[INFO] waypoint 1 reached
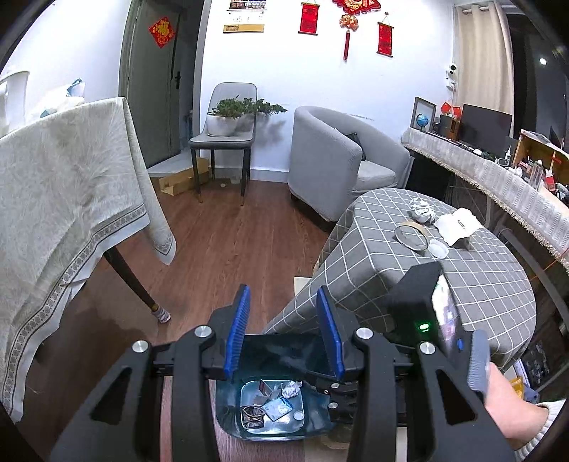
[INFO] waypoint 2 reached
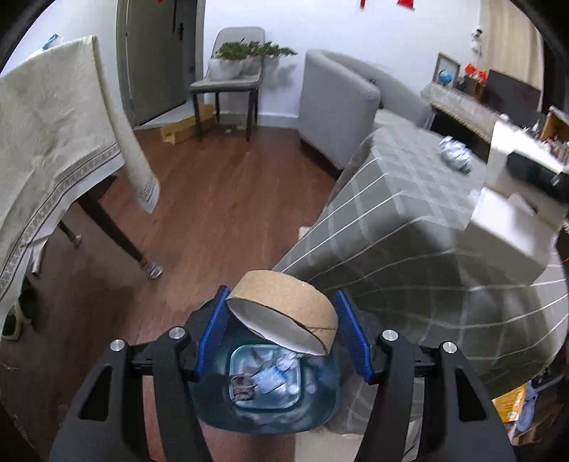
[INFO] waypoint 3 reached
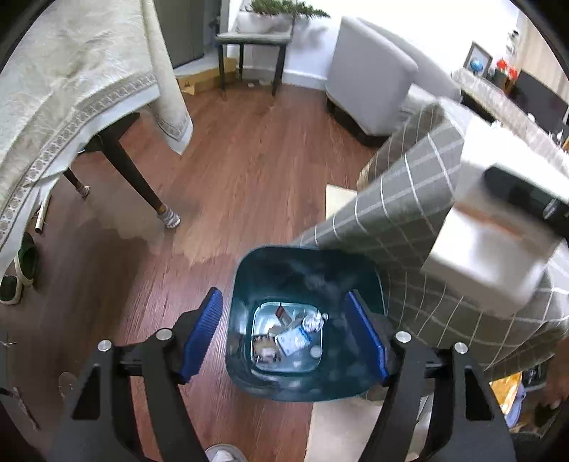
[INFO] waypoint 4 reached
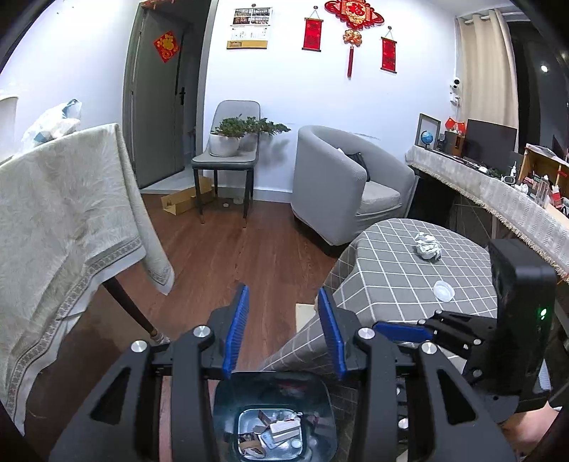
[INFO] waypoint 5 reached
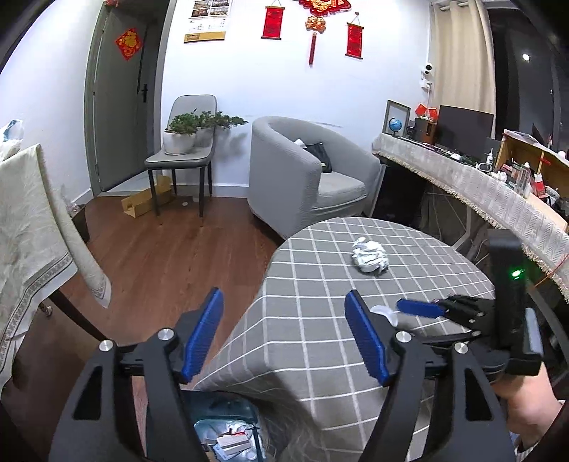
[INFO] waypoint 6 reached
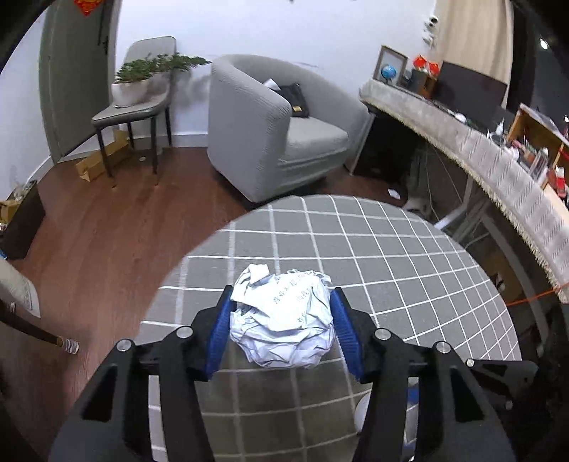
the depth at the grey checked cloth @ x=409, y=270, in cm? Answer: 21.9 centimeters
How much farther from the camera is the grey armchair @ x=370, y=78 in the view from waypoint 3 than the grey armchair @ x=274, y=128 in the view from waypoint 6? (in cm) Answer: 10.2 centimeters
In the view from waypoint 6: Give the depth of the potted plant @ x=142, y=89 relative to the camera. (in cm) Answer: 76.4 centimeters
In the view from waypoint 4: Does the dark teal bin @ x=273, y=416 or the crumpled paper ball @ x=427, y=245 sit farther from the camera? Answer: The dark teal bin
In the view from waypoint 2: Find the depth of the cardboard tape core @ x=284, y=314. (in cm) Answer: 8.8 centimeters
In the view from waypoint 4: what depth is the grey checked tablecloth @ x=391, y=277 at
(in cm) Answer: 30.3 centimeters
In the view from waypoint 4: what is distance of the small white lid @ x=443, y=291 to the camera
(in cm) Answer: 27.7 centimeters
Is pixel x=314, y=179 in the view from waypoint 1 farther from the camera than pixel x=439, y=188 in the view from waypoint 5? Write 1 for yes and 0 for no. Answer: 0
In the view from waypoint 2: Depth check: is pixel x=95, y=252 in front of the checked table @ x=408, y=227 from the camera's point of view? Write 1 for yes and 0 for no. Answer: 0
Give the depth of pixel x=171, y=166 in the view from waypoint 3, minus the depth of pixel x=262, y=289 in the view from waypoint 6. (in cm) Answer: 66.8 centimeters
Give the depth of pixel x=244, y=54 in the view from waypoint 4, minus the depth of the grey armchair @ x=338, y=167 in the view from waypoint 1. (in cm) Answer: 21.1 centimeters
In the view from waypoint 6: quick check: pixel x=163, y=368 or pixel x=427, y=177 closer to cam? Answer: Pixel x=163, y=368
